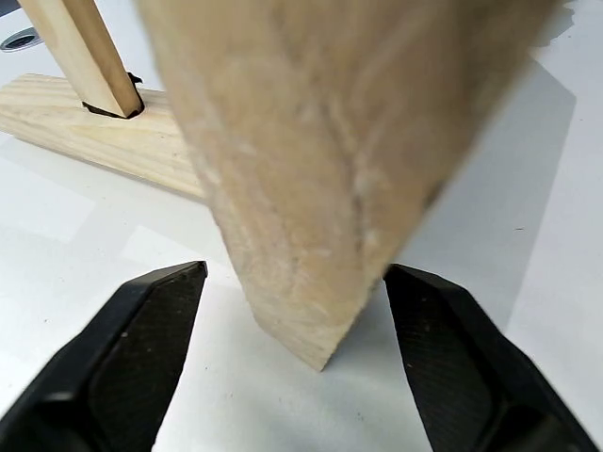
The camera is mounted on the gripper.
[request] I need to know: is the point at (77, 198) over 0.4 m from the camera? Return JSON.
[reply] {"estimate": false}
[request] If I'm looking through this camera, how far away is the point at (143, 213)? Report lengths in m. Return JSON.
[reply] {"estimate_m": 0.149}
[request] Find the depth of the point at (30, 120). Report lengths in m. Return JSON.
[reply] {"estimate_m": 0.150}
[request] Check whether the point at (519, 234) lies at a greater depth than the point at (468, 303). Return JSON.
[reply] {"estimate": true}
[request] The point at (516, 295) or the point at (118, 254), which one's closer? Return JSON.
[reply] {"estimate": "point at (516, 295)"}
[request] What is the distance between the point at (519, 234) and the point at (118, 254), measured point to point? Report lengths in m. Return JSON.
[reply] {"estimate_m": 0.185}
